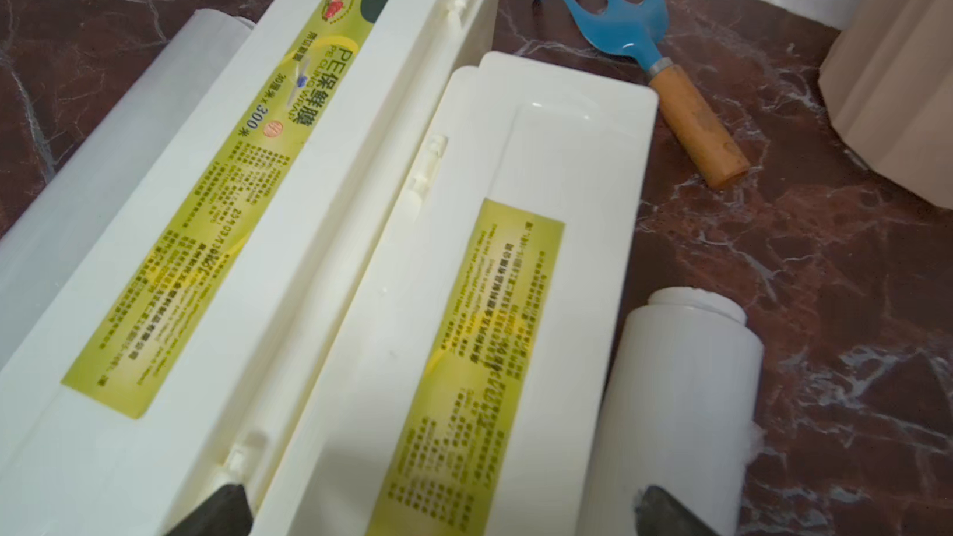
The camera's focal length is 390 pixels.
What distance is the wooden handle from the camera at?
Answer:
23.2 centimetres
Estimate the distance from the camera to the translucent white plastic wrap roll near (x=674, y=434).
Answer:
15.3 centimetres
